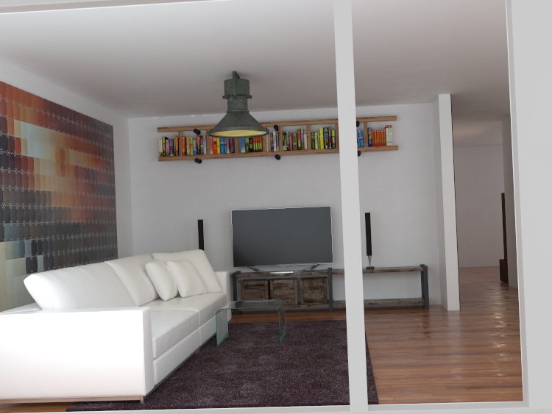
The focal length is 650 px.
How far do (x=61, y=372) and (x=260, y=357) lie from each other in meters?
1.69

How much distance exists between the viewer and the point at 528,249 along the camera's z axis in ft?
10.1

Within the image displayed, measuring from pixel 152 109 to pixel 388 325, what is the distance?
3.76 metres

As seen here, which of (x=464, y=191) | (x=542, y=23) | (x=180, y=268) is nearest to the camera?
(x=542, y=23)

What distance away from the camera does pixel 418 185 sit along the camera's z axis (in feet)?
26.4

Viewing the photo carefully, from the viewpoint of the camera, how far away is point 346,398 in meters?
3.92

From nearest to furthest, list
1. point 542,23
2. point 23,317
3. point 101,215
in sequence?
point 542,23 < point 23,317 < point 101,215

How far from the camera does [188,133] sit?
8366 mm

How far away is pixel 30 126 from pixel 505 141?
6.77 m

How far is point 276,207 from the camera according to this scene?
8.23 m

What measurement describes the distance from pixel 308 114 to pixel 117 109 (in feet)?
7.60

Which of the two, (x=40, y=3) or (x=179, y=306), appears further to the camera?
(x=179, y=306)

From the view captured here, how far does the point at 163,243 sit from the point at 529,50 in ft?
19.8

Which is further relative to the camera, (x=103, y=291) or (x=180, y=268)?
(x=180, y=268)

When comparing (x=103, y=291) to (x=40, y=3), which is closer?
(x=40, y=3)

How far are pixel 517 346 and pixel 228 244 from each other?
4.02m

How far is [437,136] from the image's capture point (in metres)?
7.72

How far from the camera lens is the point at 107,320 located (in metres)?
4.06

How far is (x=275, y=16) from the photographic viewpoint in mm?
4460

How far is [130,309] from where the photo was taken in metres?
4.11

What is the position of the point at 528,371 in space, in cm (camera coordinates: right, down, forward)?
(121, 79, 308)

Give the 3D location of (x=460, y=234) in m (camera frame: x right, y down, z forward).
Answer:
(3.84, 0.58, 13.43)

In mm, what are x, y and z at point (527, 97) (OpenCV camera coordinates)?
(1212, -529, 3103)
